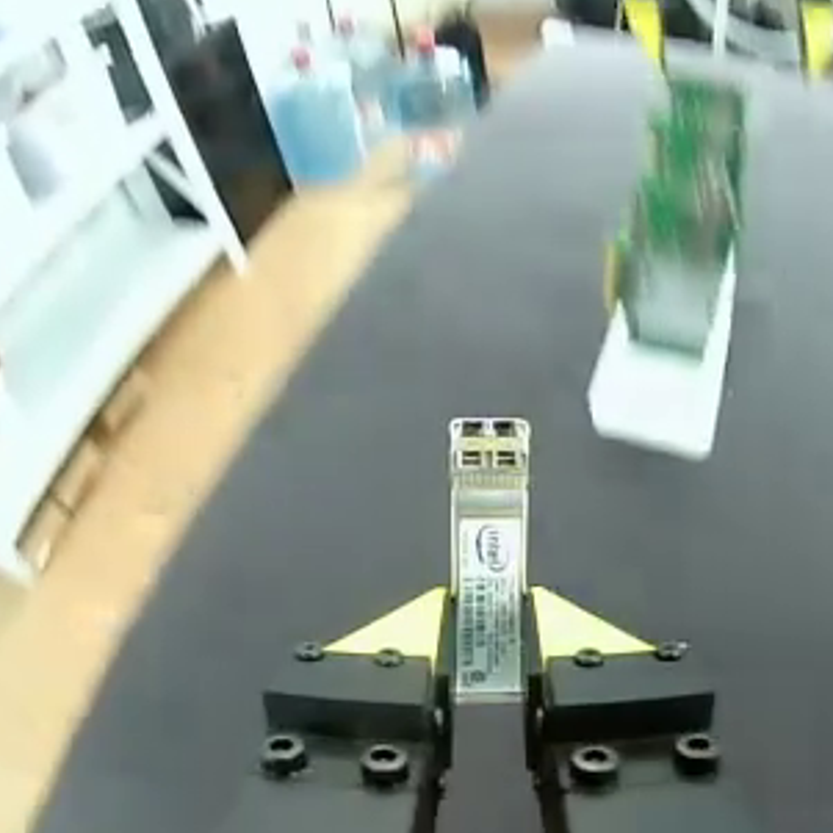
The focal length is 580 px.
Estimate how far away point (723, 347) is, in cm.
39.0
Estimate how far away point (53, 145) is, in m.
0.97
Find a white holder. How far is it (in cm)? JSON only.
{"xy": [654, 397], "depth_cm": 36.8}
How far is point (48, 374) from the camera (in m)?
1.26
